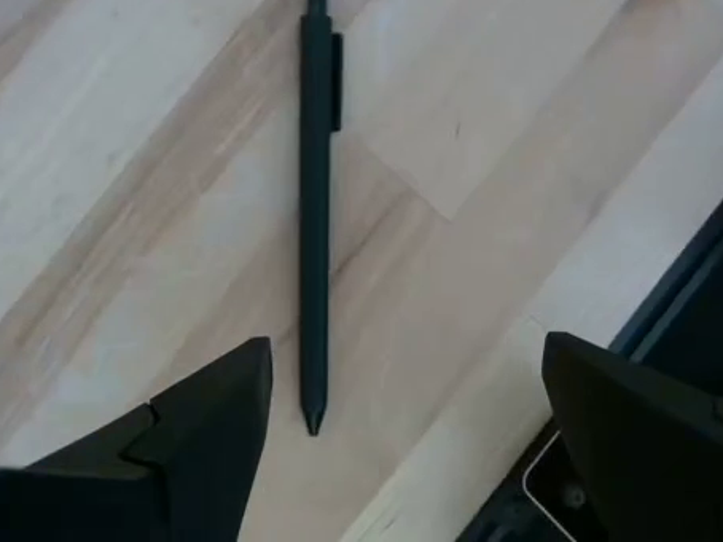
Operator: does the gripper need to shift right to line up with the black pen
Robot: No
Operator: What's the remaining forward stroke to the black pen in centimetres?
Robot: 6 centimetres.
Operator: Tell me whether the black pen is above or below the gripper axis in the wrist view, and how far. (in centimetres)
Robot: You need 6 centimetres up.
